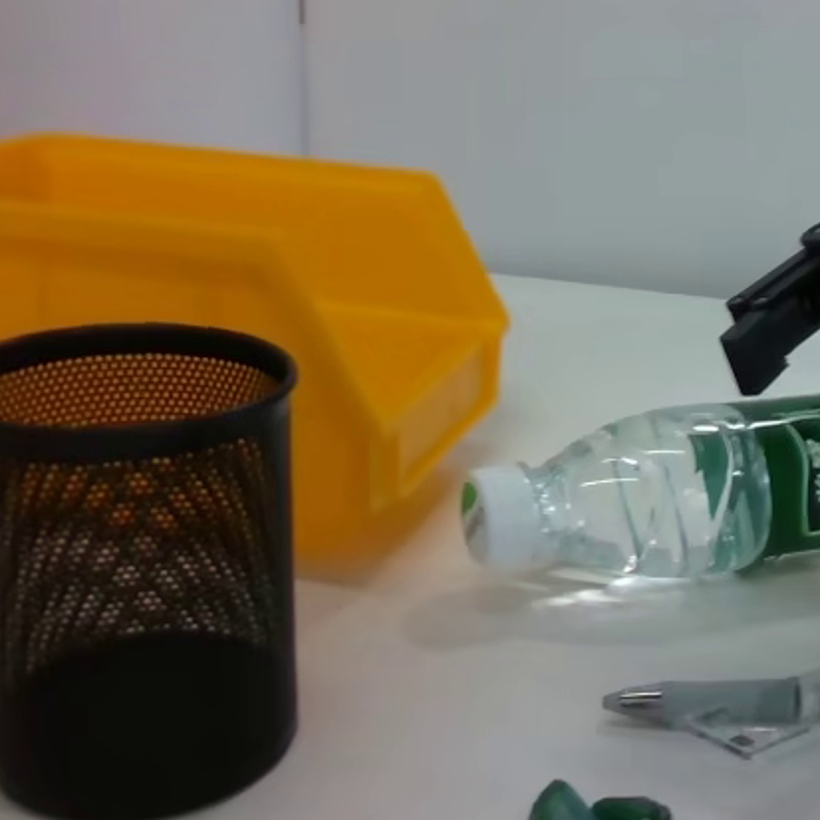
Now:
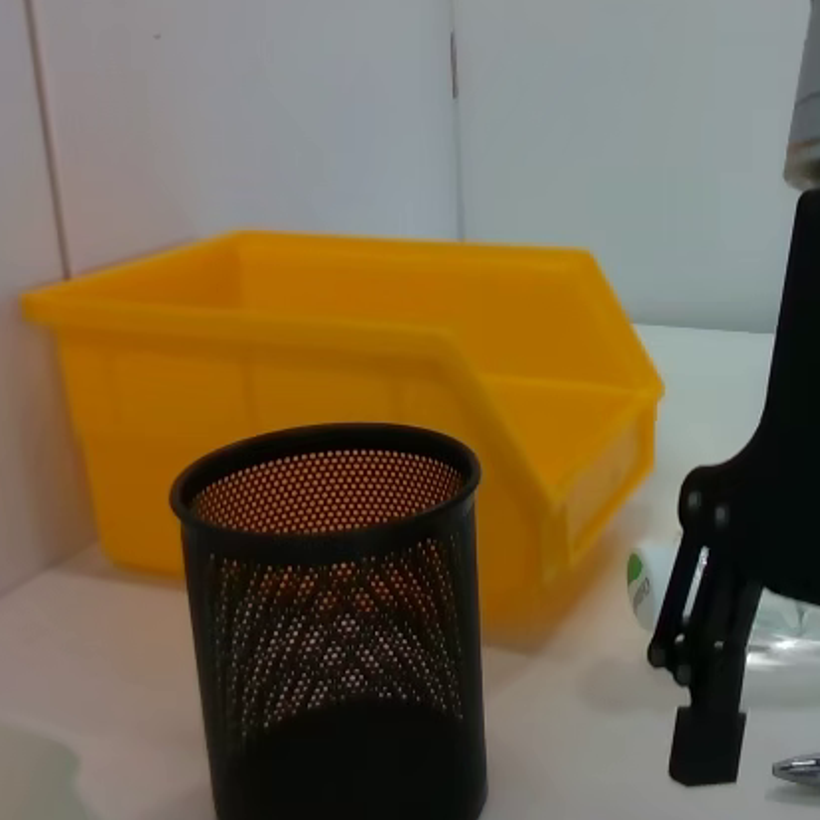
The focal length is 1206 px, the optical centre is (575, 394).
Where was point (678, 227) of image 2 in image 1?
[531, 173]
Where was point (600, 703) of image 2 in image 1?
[427, 638]
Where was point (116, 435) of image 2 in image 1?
out of view
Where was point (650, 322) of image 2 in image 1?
[507, 272]
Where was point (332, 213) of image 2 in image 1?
[158, 129]
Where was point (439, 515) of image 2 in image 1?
[248, 414]
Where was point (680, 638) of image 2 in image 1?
moved
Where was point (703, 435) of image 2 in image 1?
[549, 380]
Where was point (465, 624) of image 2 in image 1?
[277, 542]
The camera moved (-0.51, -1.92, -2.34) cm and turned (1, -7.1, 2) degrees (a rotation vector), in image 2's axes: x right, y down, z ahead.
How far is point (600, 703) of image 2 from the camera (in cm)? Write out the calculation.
In image 1: (427, 638)
Lens distortion: small
Without the rotation = (427, 638) rotated by (-1, 7.1, -2) degrees = (586, 661)
Shift in y = 661 - 703 = -42 px
Pixels from centre = 661 - 394 = 267 px
Depth = (focal length × move down - pixels from centre × move ahead) / shift = (1206 × (-1.92) - 267 × (-2.34)) / (-42) = (-2315.52 - (-624.78)) / (-42) = -1690.74 / (-42) = 40.3 cm
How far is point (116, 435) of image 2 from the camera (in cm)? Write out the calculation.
In image 1: out of view, so can't triangulate
Estimated depth ≈ 48.3 cm
